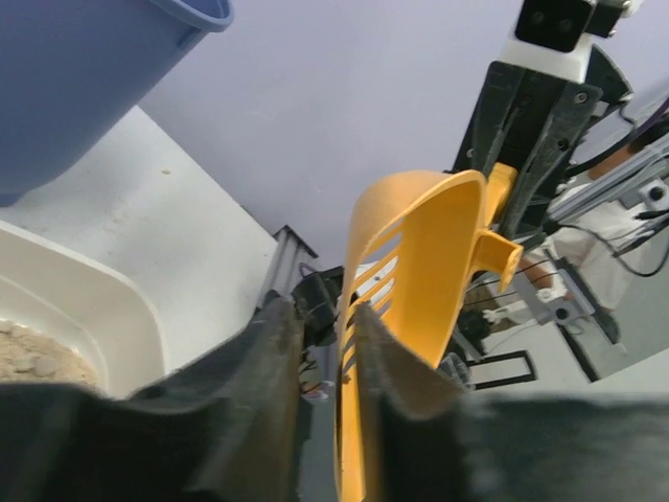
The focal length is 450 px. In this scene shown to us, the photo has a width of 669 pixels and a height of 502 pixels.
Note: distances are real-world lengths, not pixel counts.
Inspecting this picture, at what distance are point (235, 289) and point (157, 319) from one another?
10.14 inches

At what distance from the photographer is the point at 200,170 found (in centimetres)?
77.3

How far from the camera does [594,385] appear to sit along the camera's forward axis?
245.6cm

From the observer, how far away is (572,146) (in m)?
0.31

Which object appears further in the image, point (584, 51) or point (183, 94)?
point (183, 94)

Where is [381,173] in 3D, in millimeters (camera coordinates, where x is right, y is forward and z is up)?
(86, 830, 142)

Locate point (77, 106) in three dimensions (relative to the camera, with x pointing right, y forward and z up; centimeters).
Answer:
(-20.5, 36.2, 11.6)

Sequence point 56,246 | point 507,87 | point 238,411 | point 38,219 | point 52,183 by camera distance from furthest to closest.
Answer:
1. point 52,183
2. point 38,219
3. point 56,246
4. point 507,87
5. point 238,411

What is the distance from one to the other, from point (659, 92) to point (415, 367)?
874 mm

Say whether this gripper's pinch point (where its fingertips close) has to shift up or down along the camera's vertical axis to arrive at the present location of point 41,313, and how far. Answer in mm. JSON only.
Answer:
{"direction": "down", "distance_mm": 35}

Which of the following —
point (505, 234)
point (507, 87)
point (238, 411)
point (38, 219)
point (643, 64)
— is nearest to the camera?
point (238, 411)

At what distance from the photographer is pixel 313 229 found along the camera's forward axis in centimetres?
89.4

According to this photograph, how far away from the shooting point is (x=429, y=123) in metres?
0.78

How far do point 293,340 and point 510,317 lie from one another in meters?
1.63

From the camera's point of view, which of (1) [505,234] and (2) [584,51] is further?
(2) [584,51]

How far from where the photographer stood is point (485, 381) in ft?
6.40

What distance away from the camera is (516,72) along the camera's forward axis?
11.60 inches

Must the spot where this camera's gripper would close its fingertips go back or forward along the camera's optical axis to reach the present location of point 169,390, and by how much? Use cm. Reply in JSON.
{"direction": "back", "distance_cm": 7.5}

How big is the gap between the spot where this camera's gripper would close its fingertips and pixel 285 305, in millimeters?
19

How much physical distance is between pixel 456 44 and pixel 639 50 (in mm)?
287

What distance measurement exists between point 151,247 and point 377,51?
0.47 m

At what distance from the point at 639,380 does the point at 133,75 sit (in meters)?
2.74

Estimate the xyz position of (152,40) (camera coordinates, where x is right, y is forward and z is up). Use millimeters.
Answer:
(-136, 340, 158)

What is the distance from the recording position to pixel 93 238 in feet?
1.63

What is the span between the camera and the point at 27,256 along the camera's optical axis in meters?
0.35

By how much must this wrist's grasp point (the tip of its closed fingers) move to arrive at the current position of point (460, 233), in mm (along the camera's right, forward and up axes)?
(55, 33, 26)

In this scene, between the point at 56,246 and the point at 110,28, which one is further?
the point at 56,246
